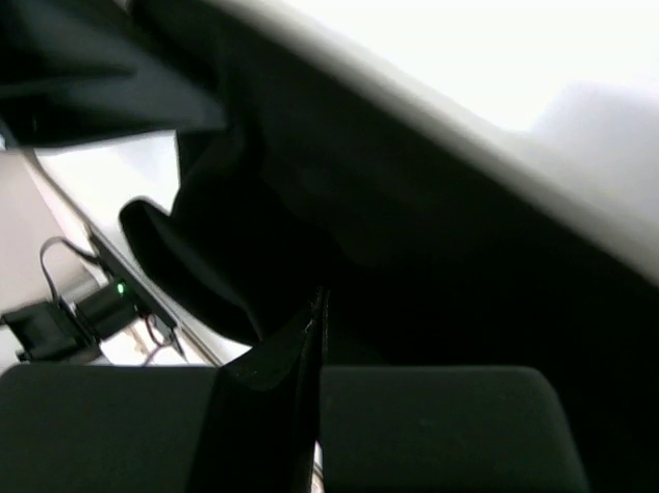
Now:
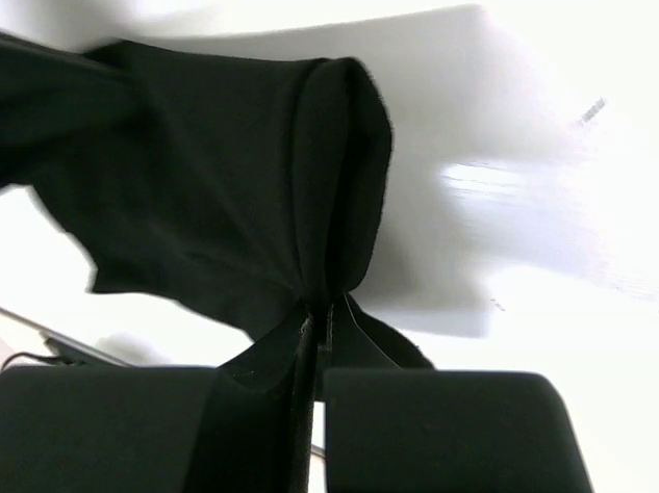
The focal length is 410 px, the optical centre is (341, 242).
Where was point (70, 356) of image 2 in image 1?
[108, 262]
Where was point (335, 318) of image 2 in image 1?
on the gripper
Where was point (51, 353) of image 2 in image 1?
[91, 249]
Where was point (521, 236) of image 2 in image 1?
out of view
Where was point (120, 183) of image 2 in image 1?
[297, 269]
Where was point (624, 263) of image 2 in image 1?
out of view
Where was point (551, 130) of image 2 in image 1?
out of view
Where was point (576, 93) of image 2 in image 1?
out of view
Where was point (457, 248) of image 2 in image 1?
out of view
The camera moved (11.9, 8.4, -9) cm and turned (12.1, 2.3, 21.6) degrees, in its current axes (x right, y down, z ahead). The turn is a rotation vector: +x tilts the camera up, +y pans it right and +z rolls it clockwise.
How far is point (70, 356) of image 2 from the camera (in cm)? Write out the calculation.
In image 1: (108, 262)
Lens distortion: small
Corrected for the turn = (108, 262) rotated by (-12.1, -2.3, -21.6) degrees = (115, 447)
Parallax in y = 447 - 356 = 91 px
Pixels from centre = 447 - 242 = 205 px
Depth = (focal length × move down - pixels from centre × move ahead) / parallax = (410 × 8.4 - 205 × (-9)) / 91 = (3444 - (-1845)) / 91 = 5289 / 91 = 58.1 cm
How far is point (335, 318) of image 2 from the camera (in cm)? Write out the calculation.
In image 1: it moves with the camera, so can't triangulate
Depth by eye ≈ 11.0 cm
